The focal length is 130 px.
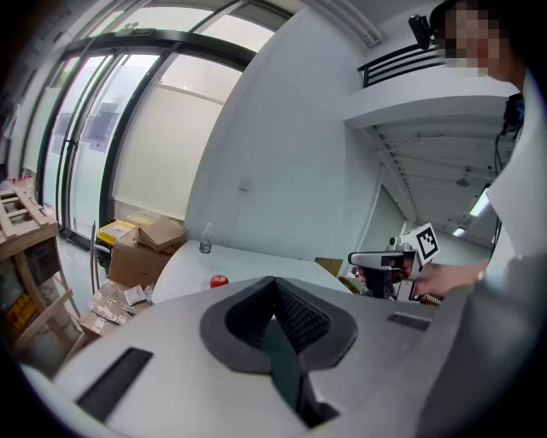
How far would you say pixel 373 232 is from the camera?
2311 millimetres

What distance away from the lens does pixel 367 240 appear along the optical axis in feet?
7.379

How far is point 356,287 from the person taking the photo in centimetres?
137.1

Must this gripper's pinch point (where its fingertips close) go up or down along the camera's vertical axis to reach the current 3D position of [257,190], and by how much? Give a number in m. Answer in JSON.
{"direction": "up", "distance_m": 0.271}

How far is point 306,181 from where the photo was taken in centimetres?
118.6

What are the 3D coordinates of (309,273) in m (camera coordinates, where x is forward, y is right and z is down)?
(0.933, 0.282, 0.434)

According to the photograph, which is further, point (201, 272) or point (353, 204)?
point (353, 204)

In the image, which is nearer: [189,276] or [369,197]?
[189,276]

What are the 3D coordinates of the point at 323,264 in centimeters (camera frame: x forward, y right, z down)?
(158.2, 66.1, 62.6)

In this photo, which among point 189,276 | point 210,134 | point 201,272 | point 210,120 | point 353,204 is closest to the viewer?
point 189,276

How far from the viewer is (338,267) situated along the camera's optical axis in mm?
1770

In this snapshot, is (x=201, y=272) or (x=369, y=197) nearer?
(x=201, y=272)

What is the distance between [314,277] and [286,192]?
0.737 metres

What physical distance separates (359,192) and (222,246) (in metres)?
1.838

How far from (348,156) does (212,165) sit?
1.498m

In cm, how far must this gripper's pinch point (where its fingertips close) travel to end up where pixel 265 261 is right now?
86.3

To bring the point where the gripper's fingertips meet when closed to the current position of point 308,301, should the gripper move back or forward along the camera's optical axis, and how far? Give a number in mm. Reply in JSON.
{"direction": "back", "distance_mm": 40}

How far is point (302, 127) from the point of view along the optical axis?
3.426ft

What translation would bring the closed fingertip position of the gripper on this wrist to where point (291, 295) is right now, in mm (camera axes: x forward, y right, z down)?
(-26, 5, 3)

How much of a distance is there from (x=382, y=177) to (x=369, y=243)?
134.8 centimetres

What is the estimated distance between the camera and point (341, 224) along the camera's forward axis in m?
1.566

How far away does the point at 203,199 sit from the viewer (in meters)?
0.864

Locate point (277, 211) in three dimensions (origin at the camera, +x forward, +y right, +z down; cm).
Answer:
(113.0, 3.5, -5.0)

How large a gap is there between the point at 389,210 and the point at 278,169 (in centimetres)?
322.0

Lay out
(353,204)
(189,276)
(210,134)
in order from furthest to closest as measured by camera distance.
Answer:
(353,204)
(210,134)
(189,276)

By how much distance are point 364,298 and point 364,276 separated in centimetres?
24.2

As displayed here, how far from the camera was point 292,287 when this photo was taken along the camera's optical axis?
0.306 feet
